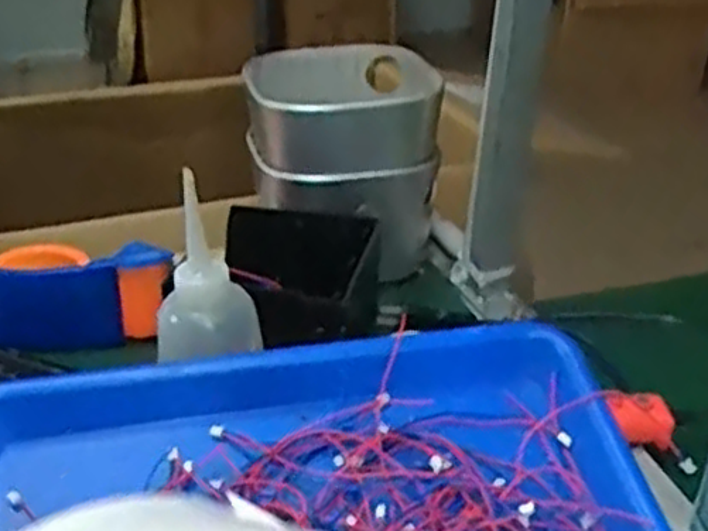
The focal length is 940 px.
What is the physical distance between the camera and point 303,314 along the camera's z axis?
580 millimetres

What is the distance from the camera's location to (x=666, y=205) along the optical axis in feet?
7.896

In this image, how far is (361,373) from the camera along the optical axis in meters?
0.516

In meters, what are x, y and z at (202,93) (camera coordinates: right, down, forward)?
(-0.186, -0.212, 1.163)

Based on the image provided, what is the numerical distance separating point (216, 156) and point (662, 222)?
4.925 ft

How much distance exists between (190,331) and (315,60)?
309mm

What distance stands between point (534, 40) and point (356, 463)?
0.311m

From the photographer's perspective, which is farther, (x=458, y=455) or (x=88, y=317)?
(x=88, y=317)

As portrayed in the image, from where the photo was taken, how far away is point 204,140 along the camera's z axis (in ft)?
3.920

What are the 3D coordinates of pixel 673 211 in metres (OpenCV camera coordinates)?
(0.824, -0.140, 2.414)

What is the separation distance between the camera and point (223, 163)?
48.27 inches

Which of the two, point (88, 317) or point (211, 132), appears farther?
point (211, 132)

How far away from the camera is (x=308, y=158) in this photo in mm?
674

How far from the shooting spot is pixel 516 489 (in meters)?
0.474

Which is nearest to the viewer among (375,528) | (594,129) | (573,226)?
(375,528)

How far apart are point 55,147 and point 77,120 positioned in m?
0.040

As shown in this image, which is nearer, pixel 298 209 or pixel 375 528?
pixel 375 528

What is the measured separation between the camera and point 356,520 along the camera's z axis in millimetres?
460

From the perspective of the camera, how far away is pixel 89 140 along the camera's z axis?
1.121m

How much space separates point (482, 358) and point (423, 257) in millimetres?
241

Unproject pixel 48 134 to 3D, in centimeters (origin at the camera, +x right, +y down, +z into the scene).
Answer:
(-35.2, -15.1, 109.2)

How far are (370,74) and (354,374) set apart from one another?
334 mm

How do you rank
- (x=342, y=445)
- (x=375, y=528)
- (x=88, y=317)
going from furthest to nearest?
1. (x=88, y=317)
2. (x=342, y=445)
3. (x=375, y=528)
